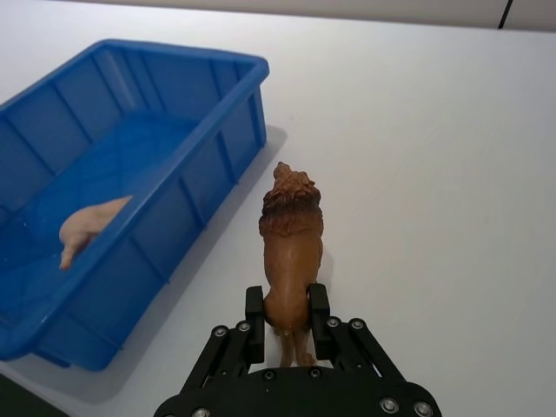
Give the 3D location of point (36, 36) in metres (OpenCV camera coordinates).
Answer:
(-0.370, -0.267, 0.524)

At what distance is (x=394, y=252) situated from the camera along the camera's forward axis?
22.4cm

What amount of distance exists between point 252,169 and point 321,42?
22.3cm

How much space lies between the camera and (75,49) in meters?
0.484

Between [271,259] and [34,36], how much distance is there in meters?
0.590

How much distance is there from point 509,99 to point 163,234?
1.046 ft

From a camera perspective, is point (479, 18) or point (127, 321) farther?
point (479, 18)

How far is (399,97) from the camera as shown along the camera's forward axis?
328 millimetres

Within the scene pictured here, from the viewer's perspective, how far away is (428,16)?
41.2 cm

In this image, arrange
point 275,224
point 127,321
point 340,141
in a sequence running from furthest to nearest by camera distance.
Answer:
1. point 340,141
2. point 127,321
3. point 275,224

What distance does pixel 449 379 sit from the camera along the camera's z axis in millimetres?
175

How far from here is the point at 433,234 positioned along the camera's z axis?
22.9cm

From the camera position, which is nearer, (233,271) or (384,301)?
(384,301)

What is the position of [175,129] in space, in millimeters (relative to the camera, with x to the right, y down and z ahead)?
(-97, -76, 329)

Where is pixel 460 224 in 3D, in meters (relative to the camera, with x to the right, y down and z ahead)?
(0.125, 0.011, 0.231)

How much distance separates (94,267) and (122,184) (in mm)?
149

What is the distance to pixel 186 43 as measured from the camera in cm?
45.3

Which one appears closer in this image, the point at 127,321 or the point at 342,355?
the point at 342,355

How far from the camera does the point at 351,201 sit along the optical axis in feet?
0.834

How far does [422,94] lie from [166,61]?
0.239 metres

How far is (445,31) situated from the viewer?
1.292ft

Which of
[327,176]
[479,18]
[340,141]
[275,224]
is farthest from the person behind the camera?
[479,18]

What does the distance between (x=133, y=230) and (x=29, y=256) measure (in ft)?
0.448
